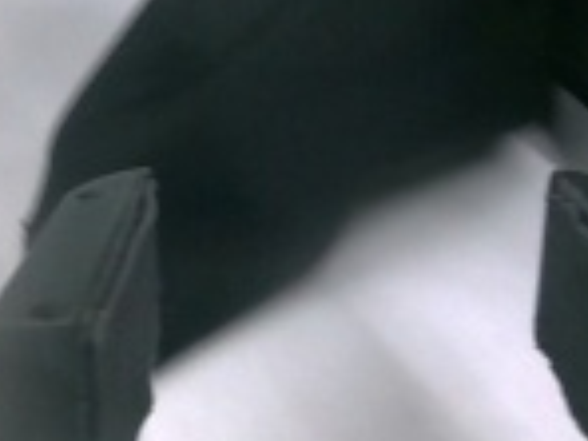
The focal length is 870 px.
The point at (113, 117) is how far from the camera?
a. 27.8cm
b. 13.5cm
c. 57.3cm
b.
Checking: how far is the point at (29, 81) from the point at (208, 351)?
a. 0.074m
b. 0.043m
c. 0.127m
a.
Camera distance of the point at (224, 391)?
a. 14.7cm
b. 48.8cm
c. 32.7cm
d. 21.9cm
a.
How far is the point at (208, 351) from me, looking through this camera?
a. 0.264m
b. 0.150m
b.
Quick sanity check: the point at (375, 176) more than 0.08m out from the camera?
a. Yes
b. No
a.
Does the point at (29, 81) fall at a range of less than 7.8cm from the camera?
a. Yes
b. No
b.
